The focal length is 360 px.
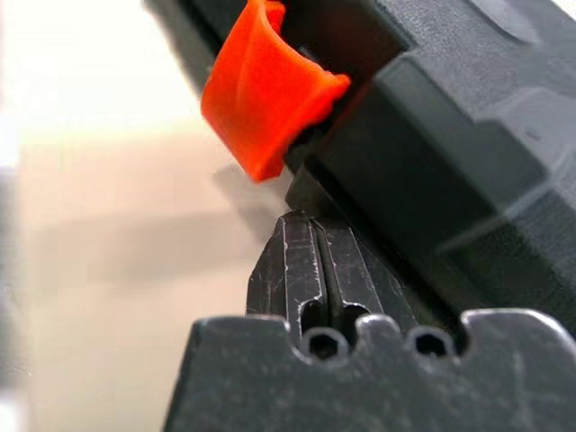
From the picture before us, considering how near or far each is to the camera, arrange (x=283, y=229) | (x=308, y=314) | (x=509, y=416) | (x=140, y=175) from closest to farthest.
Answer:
(x=509, y=416) < (x=308, y=314) < (x=283, y=229) < (x=140, y=175)

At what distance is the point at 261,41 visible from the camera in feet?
0.234

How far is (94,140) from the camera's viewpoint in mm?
118

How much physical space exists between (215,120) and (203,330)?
0.208 feet

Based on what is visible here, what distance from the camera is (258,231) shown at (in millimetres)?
120

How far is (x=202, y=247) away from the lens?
112mm

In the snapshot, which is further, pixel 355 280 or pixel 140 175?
pixel 140 175

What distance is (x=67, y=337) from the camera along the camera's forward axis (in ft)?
0.299

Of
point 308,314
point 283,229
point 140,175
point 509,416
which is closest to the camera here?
point 509,416

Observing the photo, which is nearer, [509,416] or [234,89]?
[509,416]

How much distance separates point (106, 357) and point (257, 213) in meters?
0.062

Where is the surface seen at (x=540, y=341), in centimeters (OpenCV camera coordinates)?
(3.3, 1.7, 4.6)

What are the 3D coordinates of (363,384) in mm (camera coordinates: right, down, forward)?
(9, 20, 42)

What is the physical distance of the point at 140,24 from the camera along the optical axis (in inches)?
5.76

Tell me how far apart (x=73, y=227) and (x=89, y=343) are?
0.113 feet

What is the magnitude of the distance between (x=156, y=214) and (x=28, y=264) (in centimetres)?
3.7

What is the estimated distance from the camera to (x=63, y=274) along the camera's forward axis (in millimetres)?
97

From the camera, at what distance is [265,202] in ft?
0.413

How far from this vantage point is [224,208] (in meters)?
0.120

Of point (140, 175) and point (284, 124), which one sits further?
point (140, 175)

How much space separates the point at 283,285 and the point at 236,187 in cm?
6.8

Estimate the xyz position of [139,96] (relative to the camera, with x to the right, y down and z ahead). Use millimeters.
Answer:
(-54, -43, 131)
